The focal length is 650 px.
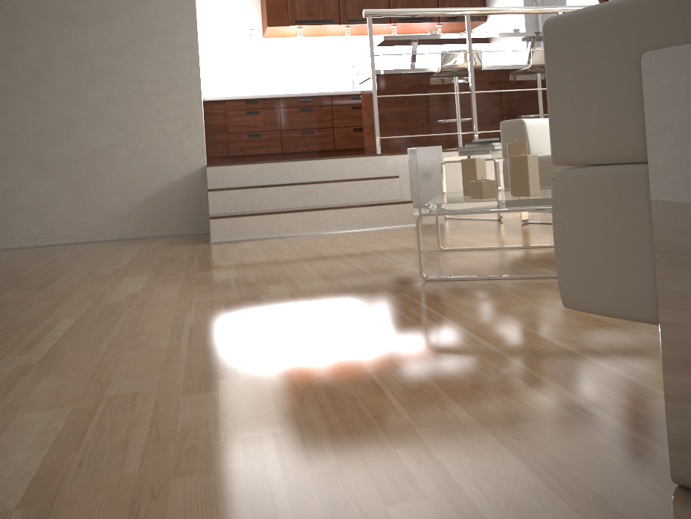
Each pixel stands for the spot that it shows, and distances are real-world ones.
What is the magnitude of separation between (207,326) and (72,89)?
10.0ft

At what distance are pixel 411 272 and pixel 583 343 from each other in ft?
3.32

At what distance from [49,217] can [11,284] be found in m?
1.65

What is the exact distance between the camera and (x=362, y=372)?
50.6 inches

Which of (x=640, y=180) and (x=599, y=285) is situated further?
(x=599, y=285)

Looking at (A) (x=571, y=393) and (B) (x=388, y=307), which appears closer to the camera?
(A) (x=571, y=393)

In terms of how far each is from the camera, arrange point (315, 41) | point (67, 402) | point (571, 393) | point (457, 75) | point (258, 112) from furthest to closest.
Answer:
1. point (315, 41)
2. point (258, 112)
3. point (457, 75)
4. point (67, 402)
5. point (571, 393)

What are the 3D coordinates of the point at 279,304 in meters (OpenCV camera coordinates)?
(-0.19, 0.13, 1.95)

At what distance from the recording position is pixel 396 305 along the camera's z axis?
6.02 feet

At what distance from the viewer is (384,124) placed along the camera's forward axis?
19.3 feet

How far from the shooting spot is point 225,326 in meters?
1.73

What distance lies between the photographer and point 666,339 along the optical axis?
768 mm

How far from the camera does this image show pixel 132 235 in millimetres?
4334

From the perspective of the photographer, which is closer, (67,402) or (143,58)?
(67,402)

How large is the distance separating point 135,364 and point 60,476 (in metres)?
0.51

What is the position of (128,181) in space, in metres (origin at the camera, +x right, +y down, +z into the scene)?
(-1.44, -0.52, 4.28)

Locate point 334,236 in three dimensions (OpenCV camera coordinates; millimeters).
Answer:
(-62, -130, 3653)

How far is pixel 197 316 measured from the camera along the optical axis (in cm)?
186

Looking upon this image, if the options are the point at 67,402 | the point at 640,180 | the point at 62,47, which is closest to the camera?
the point at 640,180

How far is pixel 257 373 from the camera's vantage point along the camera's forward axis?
132cm

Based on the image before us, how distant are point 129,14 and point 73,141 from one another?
0.91 m

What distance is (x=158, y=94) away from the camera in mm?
4244
